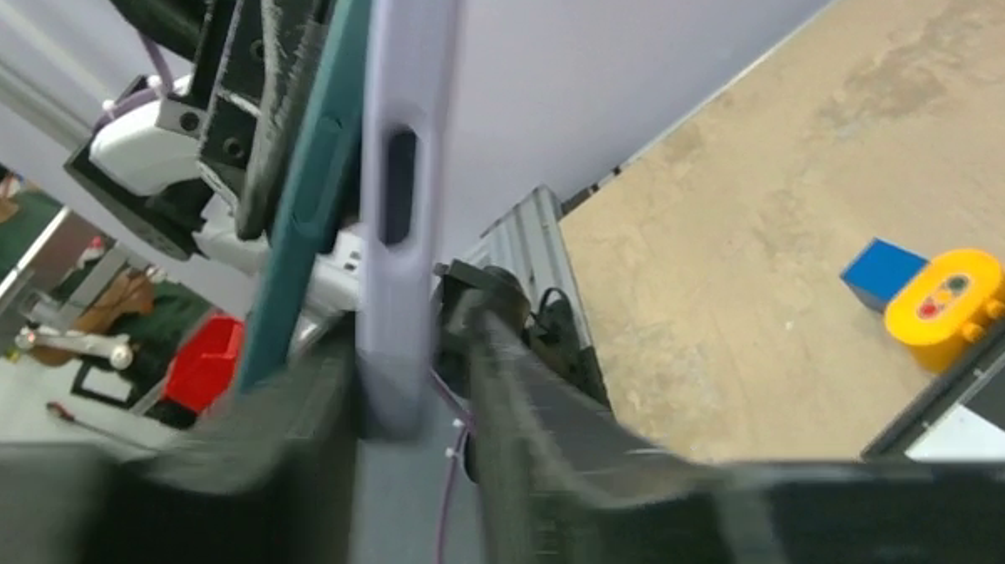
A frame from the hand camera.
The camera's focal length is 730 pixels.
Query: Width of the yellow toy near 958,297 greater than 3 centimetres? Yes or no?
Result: yes
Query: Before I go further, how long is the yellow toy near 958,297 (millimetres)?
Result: 63
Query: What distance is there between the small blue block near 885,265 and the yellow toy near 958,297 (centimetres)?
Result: 4.7
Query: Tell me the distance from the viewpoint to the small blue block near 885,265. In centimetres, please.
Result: 42.0
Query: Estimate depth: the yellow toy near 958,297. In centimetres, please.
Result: 37.6
